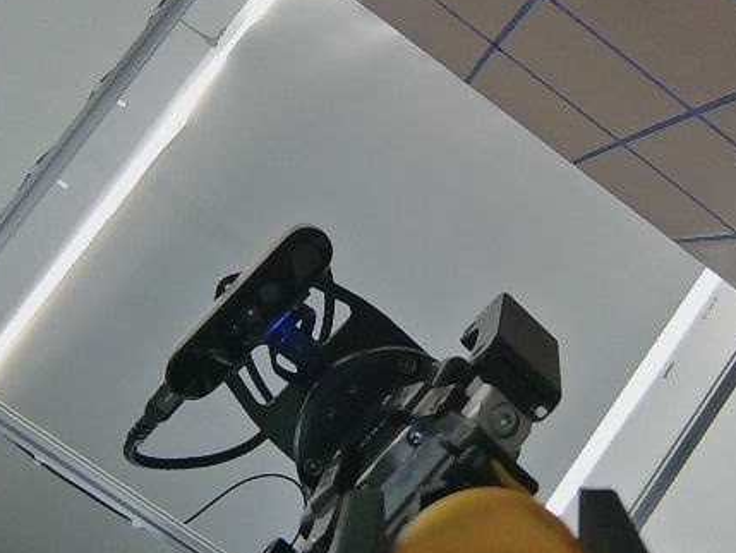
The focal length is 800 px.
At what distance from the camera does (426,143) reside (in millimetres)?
2688

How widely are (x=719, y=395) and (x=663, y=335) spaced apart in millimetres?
1370

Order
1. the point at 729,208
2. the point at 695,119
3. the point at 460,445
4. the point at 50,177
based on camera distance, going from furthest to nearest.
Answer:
the point at 50,177 → the point at 729,208 → the point at 695,119 → the point at 460,445

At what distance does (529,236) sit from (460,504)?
265.2 centimetres

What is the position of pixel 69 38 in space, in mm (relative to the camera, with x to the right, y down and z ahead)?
(-945, -756, 2574)

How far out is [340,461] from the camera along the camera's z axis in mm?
285

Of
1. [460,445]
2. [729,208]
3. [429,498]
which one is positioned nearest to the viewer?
[429,498]

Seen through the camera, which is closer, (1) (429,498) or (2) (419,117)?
(1) (429,498)

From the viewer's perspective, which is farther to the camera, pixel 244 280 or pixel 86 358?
pixel 86 358

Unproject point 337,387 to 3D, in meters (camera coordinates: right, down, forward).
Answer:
(-0.012, 0.043, 0.316)

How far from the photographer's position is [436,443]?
0.210 metres

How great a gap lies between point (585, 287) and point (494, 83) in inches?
62.95

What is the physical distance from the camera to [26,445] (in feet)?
4.404

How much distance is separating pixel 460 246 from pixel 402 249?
0.202 metres

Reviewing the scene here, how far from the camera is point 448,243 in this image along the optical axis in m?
2.717

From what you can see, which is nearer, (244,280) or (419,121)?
(244,280)

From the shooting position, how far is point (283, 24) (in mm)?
2632

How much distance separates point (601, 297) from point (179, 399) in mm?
2595

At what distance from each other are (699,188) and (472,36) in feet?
1.338

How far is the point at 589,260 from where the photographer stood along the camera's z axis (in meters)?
2.751

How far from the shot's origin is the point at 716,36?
780mm

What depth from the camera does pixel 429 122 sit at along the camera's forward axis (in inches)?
105.64

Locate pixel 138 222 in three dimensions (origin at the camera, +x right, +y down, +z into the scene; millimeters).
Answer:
(-747, -177, 2651)
